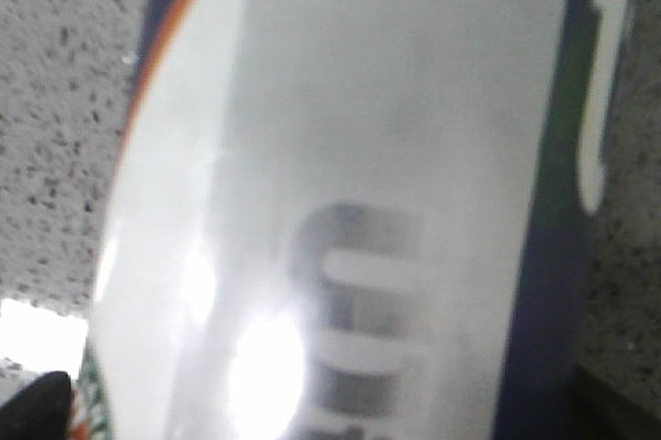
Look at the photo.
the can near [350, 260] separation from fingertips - 0.05 m
